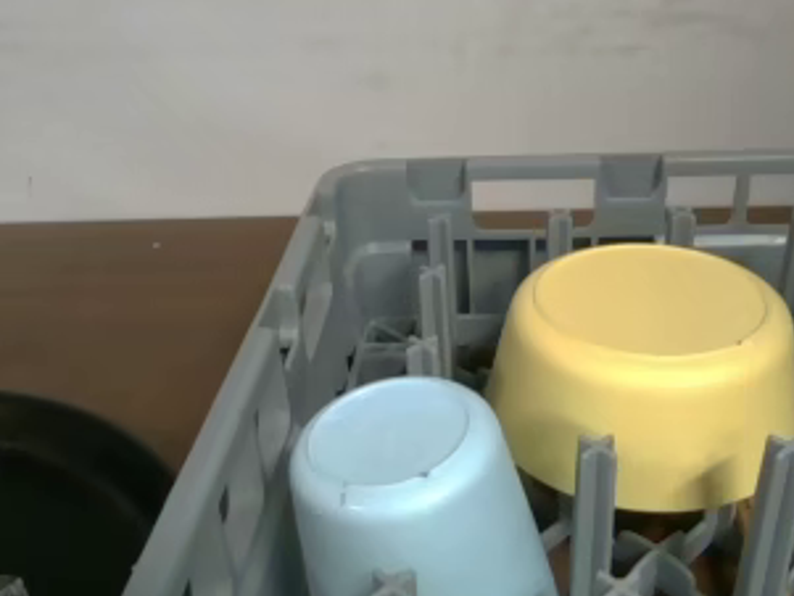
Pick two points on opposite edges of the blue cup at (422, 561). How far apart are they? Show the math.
Physical span ≈ 6.4 cm
Endpoints: (310, 587), (539, 536)
Span in the image = sqrt((539 - 310)^2 + (587 - 536)^2) = 235 px
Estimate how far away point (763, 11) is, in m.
0.553
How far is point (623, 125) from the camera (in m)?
0.594
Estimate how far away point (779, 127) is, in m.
0.590
